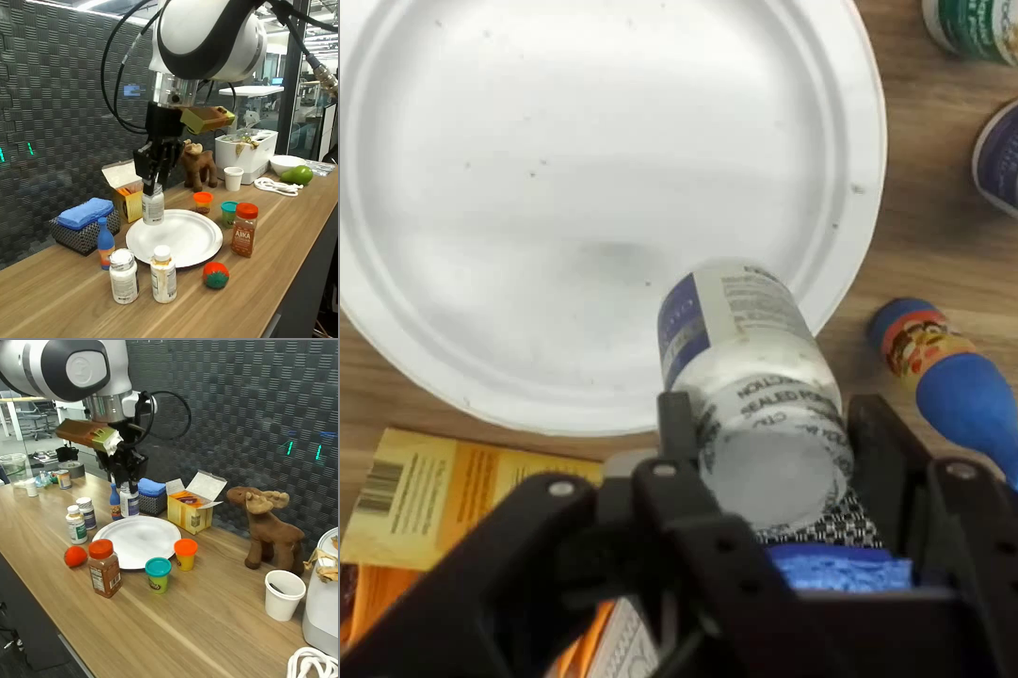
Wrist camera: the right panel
(1) Of the spot at pixel (483, 627) and the white pill bottle at (743, 326), which lies nearer to the camera?
Solution: The spot at pixel (483, 627) is nearer the lens.
(2) Straight-line distance, the spot at pixel (501, 579) to the white pill bottle at (743, 326)?
Solution: Best guess: 10.5 centimeters.
(3) Is the separation between the spot at pixel (1011, 82) and the camera under 60 centimeters?
Solution: yes
